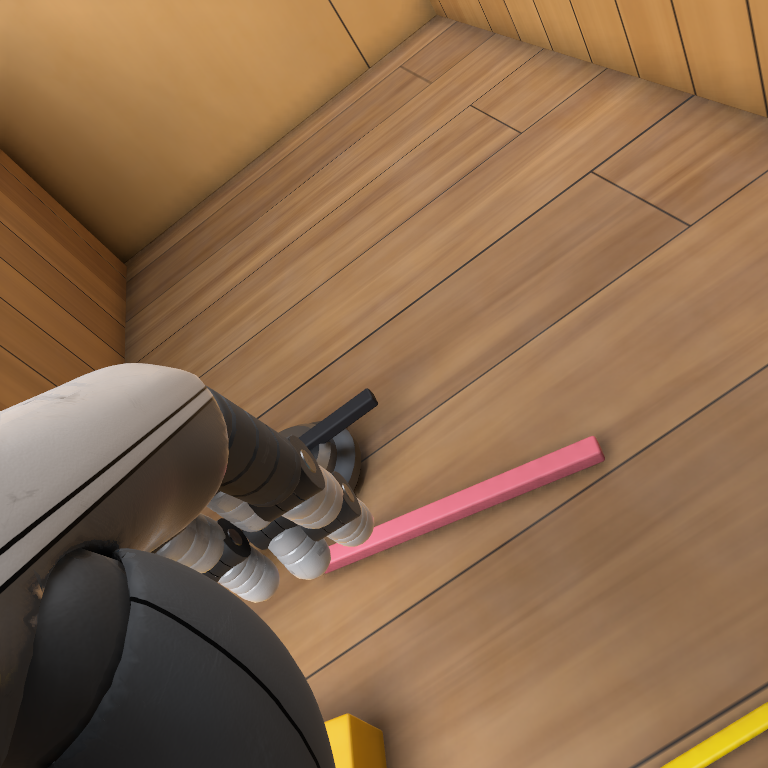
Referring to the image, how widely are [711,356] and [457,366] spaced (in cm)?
17.9

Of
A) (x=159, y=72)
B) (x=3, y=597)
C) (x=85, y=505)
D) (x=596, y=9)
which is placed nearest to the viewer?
(x=3, y=597)

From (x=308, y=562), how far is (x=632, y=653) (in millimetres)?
165

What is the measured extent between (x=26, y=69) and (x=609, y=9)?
2.524ft

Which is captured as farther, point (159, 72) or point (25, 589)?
point (159, 72)

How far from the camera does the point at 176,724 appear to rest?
9.2 centimetres

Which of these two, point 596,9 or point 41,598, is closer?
point 41,598

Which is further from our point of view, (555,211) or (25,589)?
(555,211)

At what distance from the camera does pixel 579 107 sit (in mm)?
638

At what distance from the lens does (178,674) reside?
0.306 feet

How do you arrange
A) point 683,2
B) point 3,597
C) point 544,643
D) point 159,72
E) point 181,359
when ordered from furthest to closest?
point 159,72
point 181,359
point 683,2
point 544,643
point 3,597

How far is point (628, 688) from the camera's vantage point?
12.04 inches

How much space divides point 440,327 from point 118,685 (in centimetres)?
47.1

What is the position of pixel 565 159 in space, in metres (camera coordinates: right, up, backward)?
(0.165, 0.204, -0.597)

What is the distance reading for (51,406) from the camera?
0.119m

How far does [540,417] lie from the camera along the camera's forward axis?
43.1 centimetres

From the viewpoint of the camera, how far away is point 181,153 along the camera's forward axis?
3.355 ft

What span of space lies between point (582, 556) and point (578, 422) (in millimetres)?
90

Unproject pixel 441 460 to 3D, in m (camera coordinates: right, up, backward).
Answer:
(0.040, -0.053, -0.454)

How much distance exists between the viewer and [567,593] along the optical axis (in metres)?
0.349

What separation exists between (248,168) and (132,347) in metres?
0.373

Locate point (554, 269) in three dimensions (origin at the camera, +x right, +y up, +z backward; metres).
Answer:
(0.133, 0.089, -0.513)

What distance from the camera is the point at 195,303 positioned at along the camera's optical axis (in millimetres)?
839
